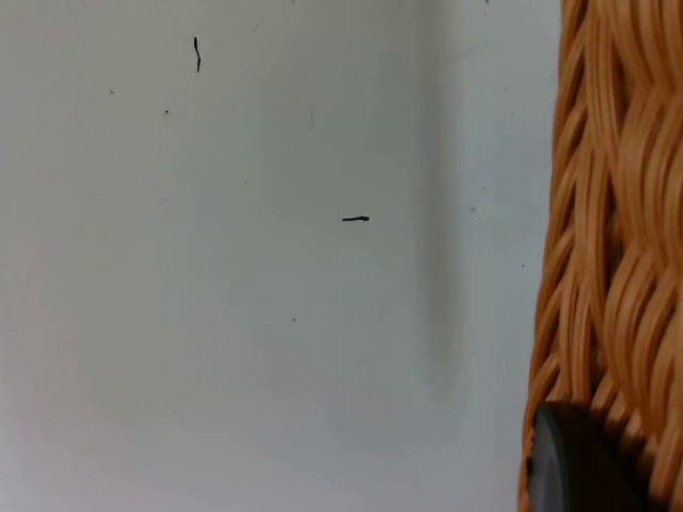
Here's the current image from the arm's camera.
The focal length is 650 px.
Q: How far back from the lens is the point at [546, 67] in inches? Leave out the unit.
A: 14.0
Q: please estimate depth for the point at [414, 474]
Answer in inches. Leave out the unit.
A: 13.8
Q: How far back from the lens is the point at [171, 435] in inches? Leave out the unit.
A: 11.4
Q: please estimate depth for the point at [95, 365]
Answer in inches. Leave out the unit.
A: 10.7
Q: For the point at [416, 18] and the point at [141, 239], whose distance to the camera is larger?
A: point at [416, 18]
Q: I want to know how far the point at [410, 121] is from the camera. Answer in inches. Leave out the unit.
A: 12.7
Q: how far the point at [414, 474] from the point at [410, 121]
Answer in inches. Leave out the unit.
A: 7.3
